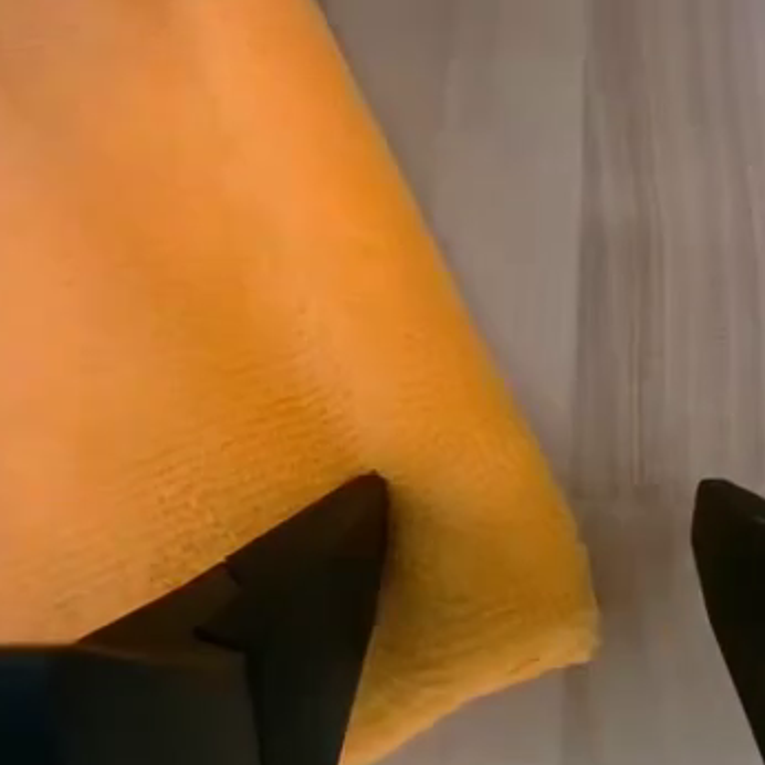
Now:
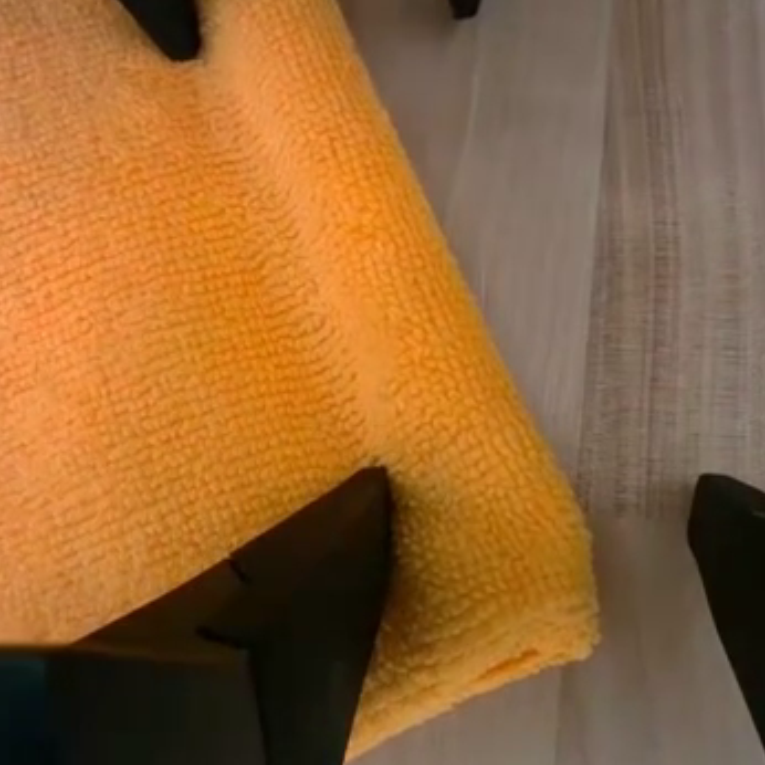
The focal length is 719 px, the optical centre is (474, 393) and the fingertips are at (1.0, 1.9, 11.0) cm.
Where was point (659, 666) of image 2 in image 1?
[661, 656]
